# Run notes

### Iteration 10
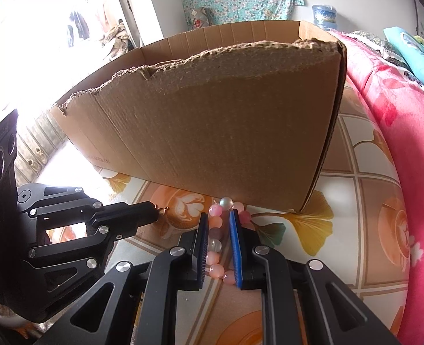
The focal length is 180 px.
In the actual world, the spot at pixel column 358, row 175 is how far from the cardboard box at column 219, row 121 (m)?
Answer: Approx. 0.134 m

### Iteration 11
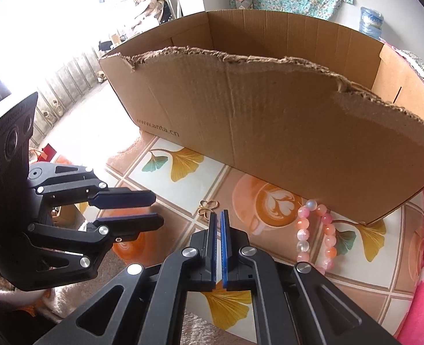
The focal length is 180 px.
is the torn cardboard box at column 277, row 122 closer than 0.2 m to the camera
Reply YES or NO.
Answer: YES
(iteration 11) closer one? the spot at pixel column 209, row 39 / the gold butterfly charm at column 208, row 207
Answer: The gold butterfly charm at column 208, row 207
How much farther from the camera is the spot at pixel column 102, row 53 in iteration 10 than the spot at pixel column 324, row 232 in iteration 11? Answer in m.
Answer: 1.341 m

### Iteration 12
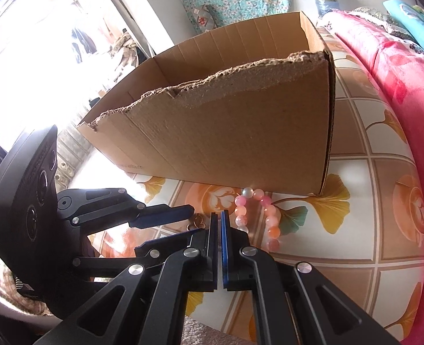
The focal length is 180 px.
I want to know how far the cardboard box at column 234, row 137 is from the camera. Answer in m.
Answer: Approx. 0.106 m
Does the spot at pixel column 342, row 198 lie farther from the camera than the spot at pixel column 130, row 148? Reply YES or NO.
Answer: NO

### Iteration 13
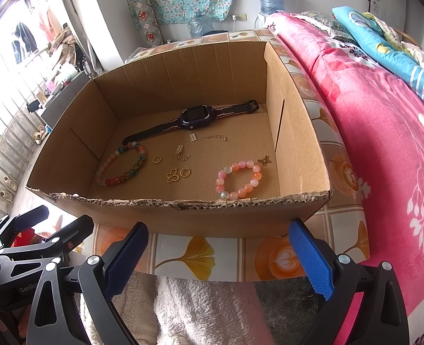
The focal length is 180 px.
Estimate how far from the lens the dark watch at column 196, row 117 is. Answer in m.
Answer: Approx. 0.261 m
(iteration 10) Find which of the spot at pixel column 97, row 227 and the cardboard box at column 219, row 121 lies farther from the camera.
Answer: The spot at pixel column 97, row 227
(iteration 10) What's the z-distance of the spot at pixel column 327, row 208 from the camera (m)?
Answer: Approx. 0.113 m
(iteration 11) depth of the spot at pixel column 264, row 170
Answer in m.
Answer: Approx. 0.140 m
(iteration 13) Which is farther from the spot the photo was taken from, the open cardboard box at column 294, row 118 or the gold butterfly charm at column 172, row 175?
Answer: The gold butterfly charm
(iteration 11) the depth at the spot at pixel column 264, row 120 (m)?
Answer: Approx. 0.096 m
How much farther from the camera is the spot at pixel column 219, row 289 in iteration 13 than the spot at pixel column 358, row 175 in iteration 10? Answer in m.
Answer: 0.075 m
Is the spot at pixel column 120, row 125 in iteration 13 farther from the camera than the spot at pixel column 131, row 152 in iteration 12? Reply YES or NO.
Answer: YES
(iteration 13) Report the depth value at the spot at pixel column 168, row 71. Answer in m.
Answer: Approx. 0.238 m
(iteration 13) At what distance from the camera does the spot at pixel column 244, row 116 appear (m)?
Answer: Approx. 0.266 m
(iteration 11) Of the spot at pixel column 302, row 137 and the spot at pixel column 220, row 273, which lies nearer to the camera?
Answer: The spot at pixel column 302, row 137
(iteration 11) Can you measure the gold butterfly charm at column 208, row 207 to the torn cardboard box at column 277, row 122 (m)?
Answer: Approx. 0.092 m
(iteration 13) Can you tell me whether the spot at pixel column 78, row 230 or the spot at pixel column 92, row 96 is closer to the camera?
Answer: The spot at pixel column 78, row 230
